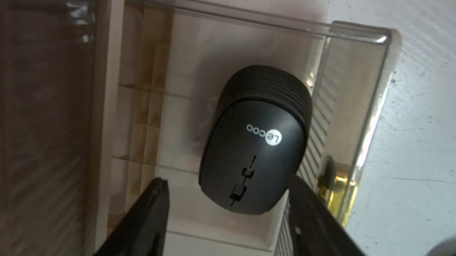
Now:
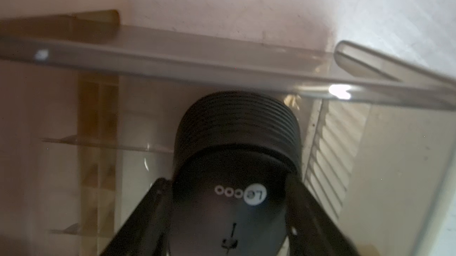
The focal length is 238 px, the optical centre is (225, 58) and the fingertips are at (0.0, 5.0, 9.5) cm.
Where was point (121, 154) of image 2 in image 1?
[166, 102]
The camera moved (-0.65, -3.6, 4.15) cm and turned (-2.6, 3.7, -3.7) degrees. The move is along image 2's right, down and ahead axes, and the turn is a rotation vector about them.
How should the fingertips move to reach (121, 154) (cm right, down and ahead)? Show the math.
Match in image 1: (166, 102)
Lens distortion: small
With the camera's turn undone = (166, 102) rotated by (2.6, -3.7, 3.7) degrees = (147, 87)
Parallax in y = 87 - 154 = -67 px
Pixels from centre = 87 - 58 = 29 px
Depth = (focal length * move down - pixels from centre * move ahead) / parallax = (238 * (-3.6) - 29 * 4.15) / (-67) = (-856.8 - 120.35) / (-67) = -977.15 / (-67) = 14.6 cm
Right of the camera ~ -6.4 cm
Down from the camera ~ 5.6 cm
From the fingertips = (right, down, depth) - fingertips = (-6.4, 5.6, 14.6) - (0.0, 5.0, 9.5) = (-6.4, 0.6, 5.1) cm
Between the fingers? no
